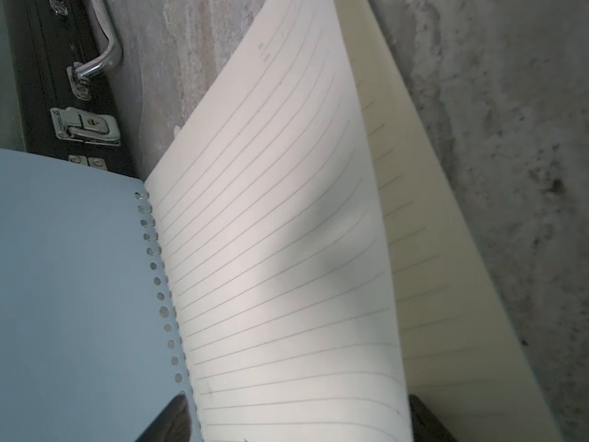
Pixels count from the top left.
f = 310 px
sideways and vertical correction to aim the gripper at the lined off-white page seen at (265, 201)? left by 1.2 centimetres, up by 3.9 centimetres
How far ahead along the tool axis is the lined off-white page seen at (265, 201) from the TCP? 6.8 centimetres
